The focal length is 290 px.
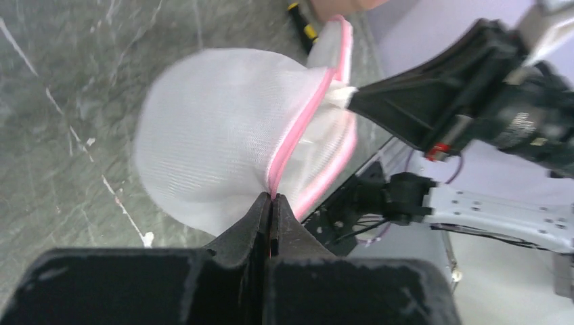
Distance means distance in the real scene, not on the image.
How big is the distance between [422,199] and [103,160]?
460 mm

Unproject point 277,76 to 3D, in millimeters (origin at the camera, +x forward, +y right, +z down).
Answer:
(188, -5, -56)

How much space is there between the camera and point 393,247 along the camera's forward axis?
2.263 feet

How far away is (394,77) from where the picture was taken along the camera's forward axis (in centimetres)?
25.2

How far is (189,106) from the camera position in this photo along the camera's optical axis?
18.6 centimetres

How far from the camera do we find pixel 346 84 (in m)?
0.265

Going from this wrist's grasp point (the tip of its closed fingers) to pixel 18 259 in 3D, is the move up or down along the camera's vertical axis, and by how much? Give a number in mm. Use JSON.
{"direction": "down", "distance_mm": 72}

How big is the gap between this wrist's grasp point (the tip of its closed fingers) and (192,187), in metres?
0.050

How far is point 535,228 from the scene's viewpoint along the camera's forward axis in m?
0.412

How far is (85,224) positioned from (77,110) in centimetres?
12.0

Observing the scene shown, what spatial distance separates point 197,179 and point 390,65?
681 millimetres

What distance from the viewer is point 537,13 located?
188 mm

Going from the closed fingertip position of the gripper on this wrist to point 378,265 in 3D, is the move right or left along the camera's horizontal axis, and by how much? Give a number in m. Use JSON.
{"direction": "right", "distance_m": 0.017}

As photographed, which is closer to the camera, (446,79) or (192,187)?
(192,187)

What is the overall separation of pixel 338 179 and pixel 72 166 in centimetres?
42.4

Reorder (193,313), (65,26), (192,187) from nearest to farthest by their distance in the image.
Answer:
(193,313) → (192,187) → (65,26)

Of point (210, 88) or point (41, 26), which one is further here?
point (41, 26)

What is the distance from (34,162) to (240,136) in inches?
9.92

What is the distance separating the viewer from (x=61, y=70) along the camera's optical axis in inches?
11.64

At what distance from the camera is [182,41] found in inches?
14.86

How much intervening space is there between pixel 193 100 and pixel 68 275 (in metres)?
0.170

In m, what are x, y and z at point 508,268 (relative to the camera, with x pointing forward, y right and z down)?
(0.886, 0.681, 0.319)

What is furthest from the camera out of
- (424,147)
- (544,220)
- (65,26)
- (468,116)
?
(544,220)

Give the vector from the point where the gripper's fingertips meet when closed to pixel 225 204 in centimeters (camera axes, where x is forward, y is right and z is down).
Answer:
(1.8, -2.8, 0.6)

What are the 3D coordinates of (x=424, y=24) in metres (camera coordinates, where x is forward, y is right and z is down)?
(0.620, 0.296, -0.300)

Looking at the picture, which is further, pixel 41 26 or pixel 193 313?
pixel 41 26

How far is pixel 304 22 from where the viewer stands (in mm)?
494
